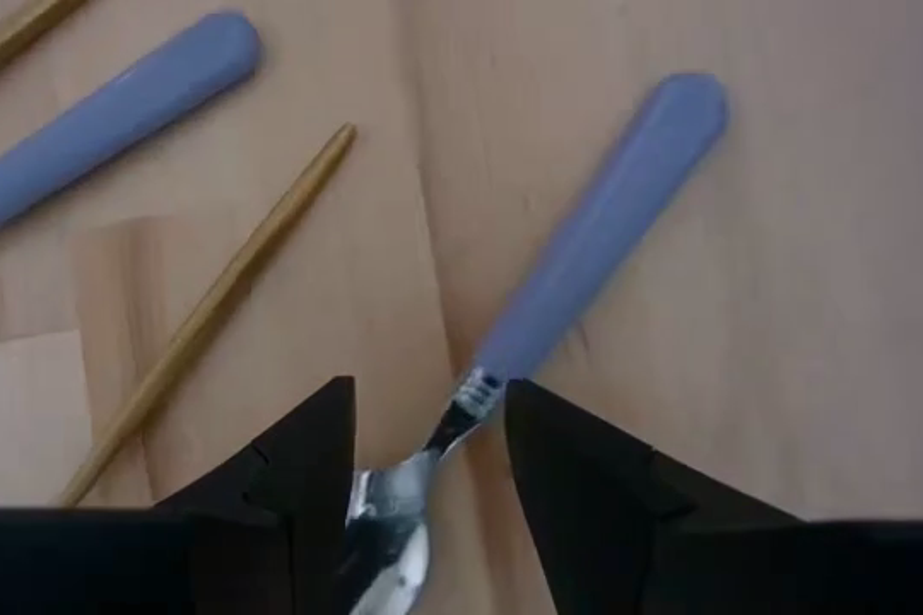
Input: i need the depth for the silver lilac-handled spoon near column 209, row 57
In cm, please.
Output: 14
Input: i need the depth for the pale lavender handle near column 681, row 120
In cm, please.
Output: 13
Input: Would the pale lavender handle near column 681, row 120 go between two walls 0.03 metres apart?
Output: Yes.
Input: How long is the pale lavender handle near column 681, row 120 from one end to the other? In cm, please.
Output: 9
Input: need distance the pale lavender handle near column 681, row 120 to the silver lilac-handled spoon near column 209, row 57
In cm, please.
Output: 12
